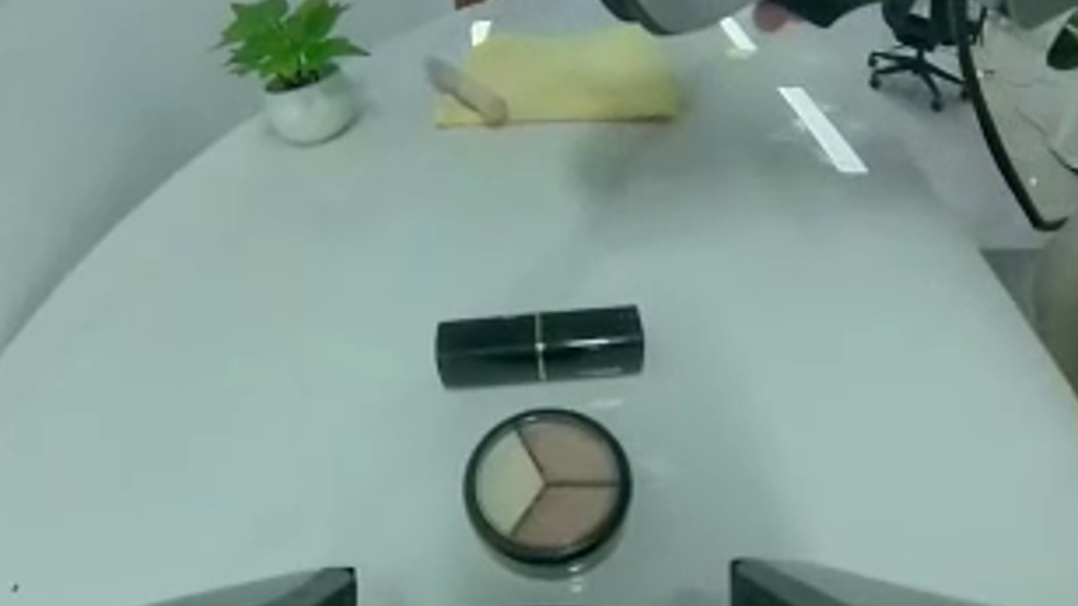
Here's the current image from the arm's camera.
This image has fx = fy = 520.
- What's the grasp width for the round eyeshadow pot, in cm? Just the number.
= 4.7
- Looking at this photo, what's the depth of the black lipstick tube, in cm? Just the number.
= 18.0
